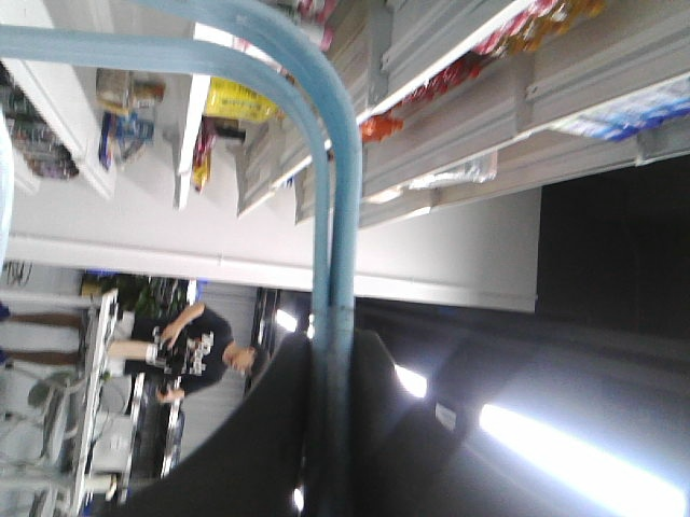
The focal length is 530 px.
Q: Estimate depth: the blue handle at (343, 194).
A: about 0.126 m
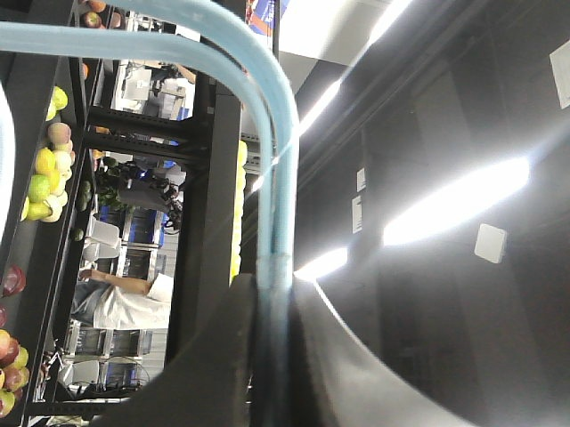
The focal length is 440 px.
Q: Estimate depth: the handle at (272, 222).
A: about 0.104 m
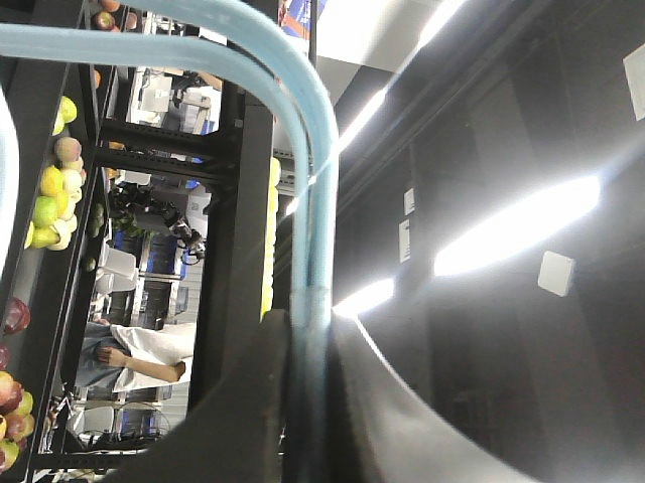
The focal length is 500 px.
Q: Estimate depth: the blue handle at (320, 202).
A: about 0.124 m
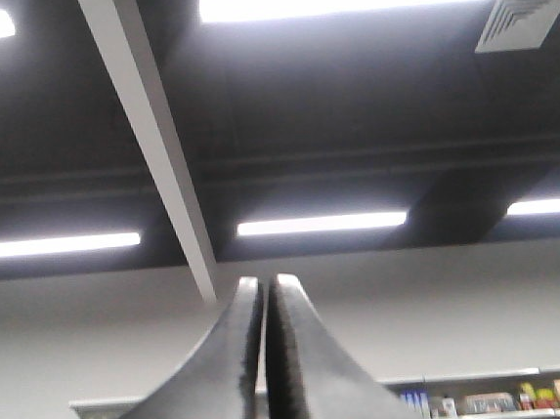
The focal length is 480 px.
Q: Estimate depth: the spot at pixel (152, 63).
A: about 2.258 m
